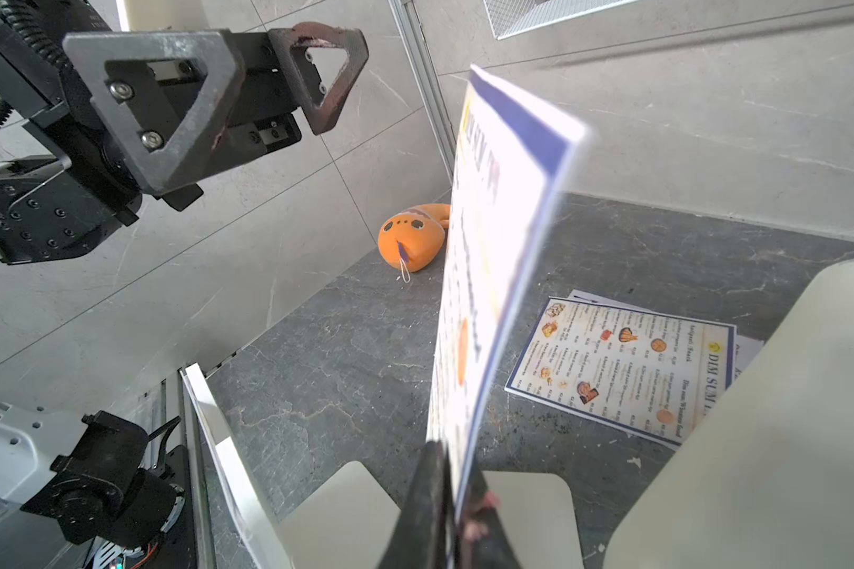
**Question:** What's the range from the camera to the DIM SUM INN menu at (636,370)? Use centimetres. Format: JSON
**Answer:** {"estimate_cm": 37.1}

**Question:** The gripper needs to line up with the DIM SUM INN menu at (636,370); what side-to-side move does that take? Use centimetres. Format: JSON Use signs: + is right.
**Answer:** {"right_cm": 19.2}

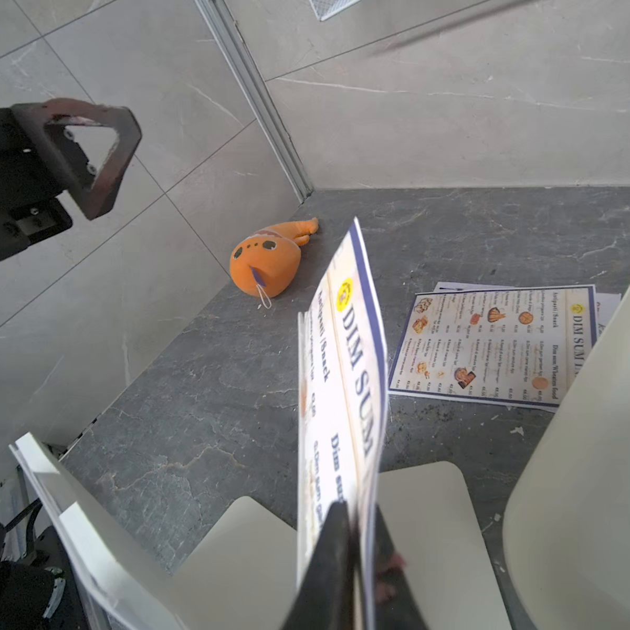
**Question:** What's the range from the camera to the DIM SUM INN menu at (496,346)? Use centimetres. Format: JSON
**Answer:** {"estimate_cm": 37.8}

**Question:** The gripper needs to line up with the DIM SUM INN menu at (496,346); what side-to-side move does that take? Use centimetres. Format: JSON Count right as positive.
**Answer:** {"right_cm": 14.7}

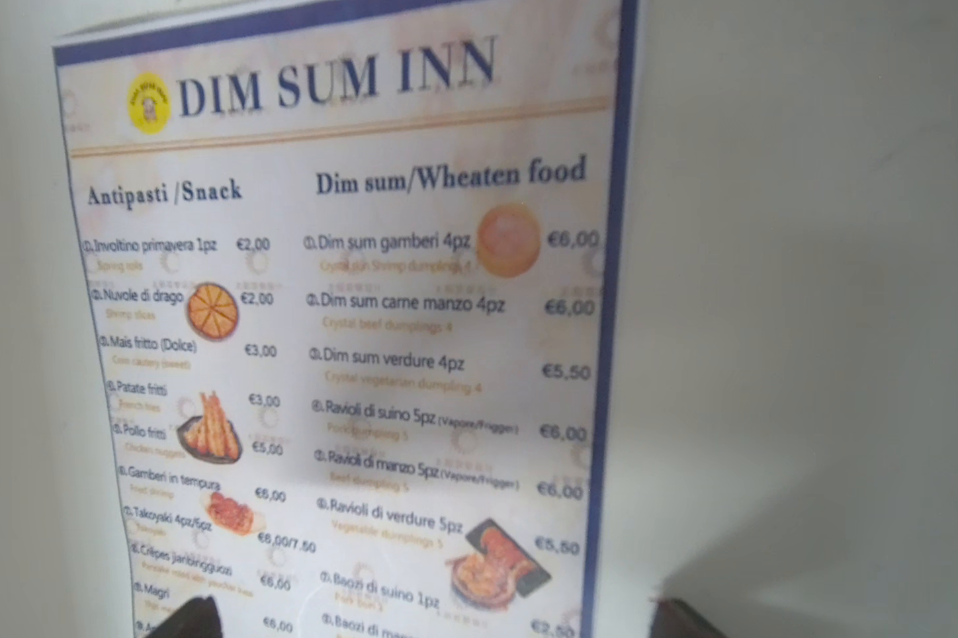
**Question:** What's the range from the camera to the DIM SUM INN menu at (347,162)? Use centimetres. Format: JSON
**Answer:** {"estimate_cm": 9.5}

**Question:** The gripper needs to line up with the DIM SUM INN menu; what side-to-side move does that take? Use centimetres. Format: JSON Count right as positive.
**Answer:** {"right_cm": -2.1}

